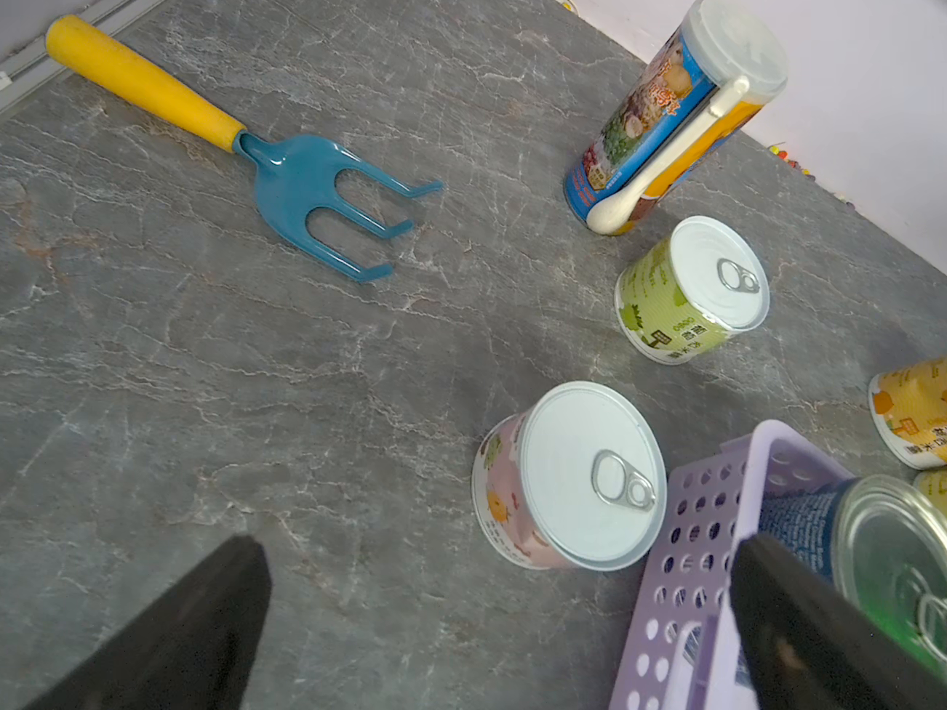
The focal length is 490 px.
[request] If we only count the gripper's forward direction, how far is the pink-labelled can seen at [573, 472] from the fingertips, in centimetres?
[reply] 9.7 centimetres.
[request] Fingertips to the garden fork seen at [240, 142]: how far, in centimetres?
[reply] 26.5 centimetres.
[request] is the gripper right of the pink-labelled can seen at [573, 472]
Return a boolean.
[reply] False
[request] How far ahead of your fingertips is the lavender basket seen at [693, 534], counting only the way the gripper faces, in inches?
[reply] 4.4 inches.
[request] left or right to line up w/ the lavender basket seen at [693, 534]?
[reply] Right.
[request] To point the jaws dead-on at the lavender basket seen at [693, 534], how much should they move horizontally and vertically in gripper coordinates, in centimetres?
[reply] 10.6 centimetres to the right / 13.7 centimetres down.
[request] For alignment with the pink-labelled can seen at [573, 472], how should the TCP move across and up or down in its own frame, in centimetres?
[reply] 3.7 centimetres to the right / 8.1 centimetres down.
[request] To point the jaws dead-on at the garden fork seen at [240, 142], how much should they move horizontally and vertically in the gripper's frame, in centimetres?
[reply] 14.3 centimetres to the left / 2.9 centimetres up.
